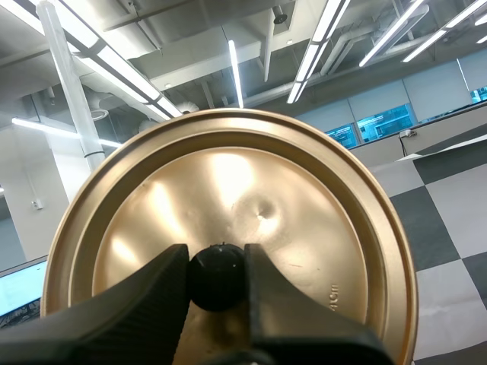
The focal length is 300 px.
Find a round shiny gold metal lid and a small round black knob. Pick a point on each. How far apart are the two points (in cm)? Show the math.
Round shiny gold metal lid: at (237, 176), depth ≈ 15.7 cm
Small round black knob: at (215, 279), depth ≈ 11.8 cm
Offset across the image ≈ 4.2 cm
Depth offset = 15.7 − 11.8 = 3.9 cm
Total distance = √(offset across the image² + depth offset²) = √(4.2² + 3.9²) = 5.7 cm
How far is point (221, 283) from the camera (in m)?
0.118
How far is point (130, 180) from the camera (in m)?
0.156
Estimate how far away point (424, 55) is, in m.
5.340
